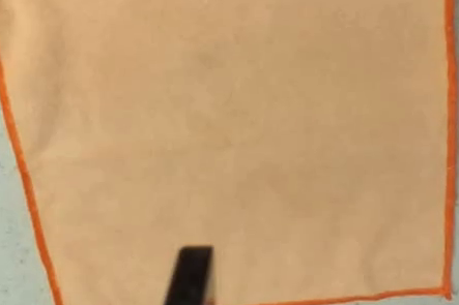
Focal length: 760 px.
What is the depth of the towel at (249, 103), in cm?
47.3
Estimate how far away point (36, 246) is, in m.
0.516
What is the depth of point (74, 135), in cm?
48.1
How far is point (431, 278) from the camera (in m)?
0.534
